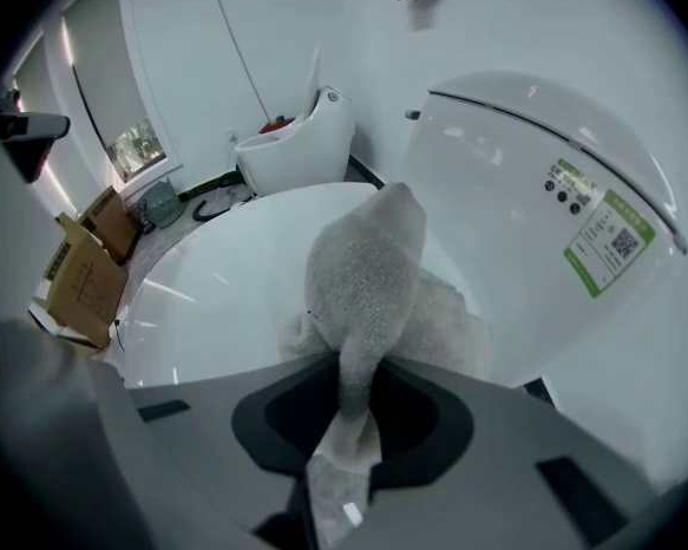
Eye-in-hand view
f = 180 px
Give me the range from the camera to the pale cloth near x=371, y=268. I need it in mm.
94 millimeters
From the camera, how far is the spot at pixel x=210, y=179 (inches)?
50.7 inches
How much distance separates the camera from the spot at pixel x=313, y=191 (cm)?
28.0 centimeters
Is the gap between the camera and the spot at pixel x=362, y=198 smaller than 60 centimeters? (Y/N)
Y
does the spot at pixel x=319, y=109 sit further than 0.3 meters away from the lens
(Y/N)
Y
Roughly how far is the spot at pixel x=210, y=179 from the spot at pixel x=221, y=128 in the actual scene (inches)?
18.4 inches
